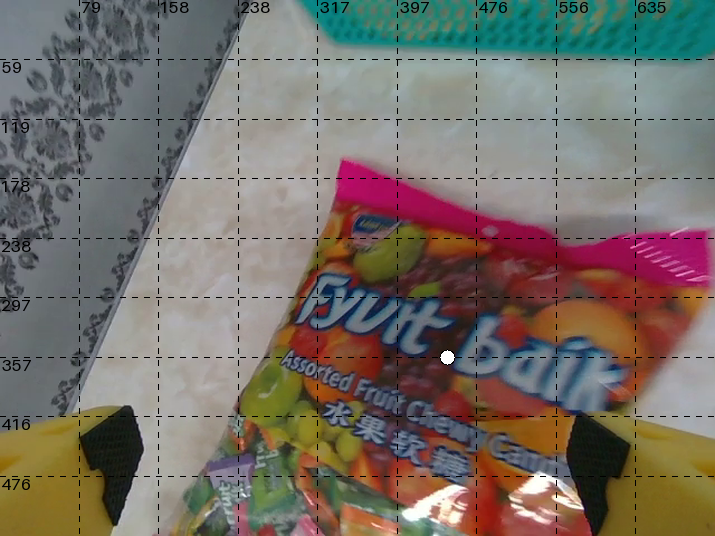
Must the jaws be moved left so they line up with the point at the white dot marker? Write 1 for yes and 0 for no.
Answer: 0
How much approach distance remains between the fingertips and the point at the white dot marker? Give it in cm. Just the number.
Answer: 9.1
